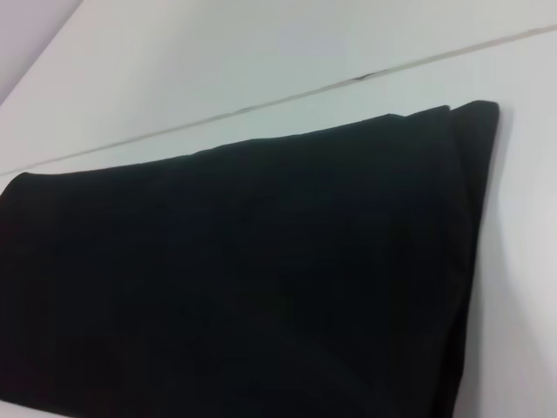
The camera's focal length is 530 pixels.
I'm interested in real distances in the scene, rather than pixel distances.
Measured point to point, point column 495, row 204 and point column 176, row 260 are 21.4 centimeters apart.
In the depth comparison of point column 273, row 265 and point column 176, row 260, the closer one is point column 273, row 265.
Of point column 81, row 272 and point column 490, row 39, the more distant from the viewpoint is point column 81, row 272.
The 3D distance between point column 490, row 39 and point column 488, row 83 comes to 4.3 centimeters.
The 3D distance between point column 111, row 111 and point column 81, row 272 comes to 25.1 centimeters.
